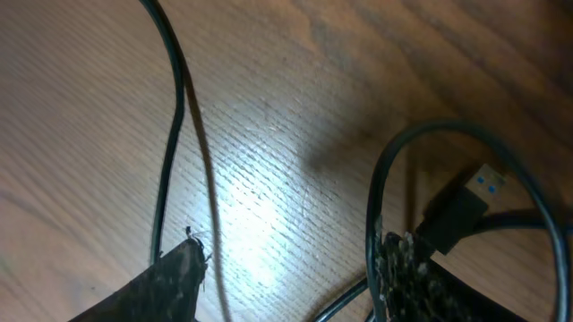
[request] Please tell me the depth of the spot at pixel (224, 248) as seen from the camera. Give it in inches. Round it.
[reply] Approx. 6 inches.
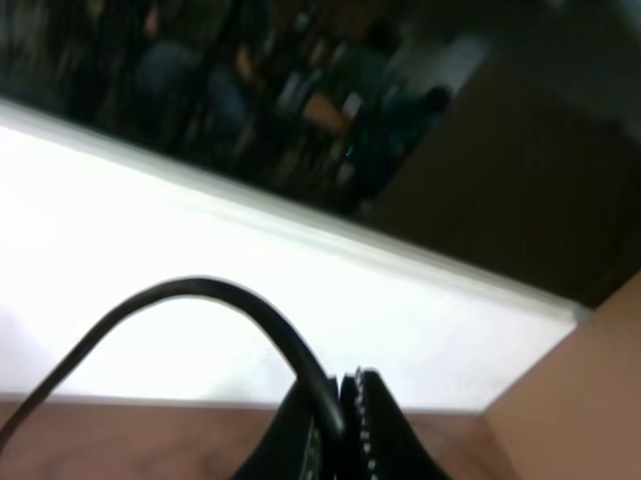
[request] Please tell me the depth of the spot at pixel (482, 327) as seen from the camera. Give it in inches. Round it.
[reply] Approx. 34 inches.
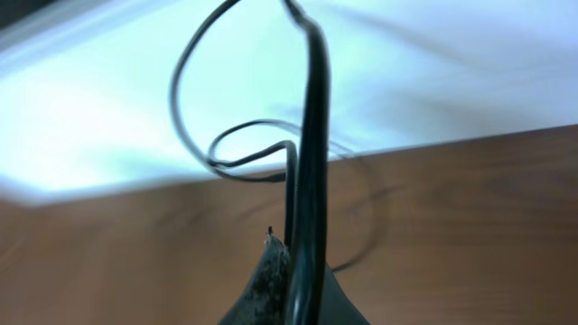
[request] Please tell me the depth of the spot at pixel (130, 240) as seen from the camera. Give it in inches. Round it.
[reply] Approx. 25 inches.
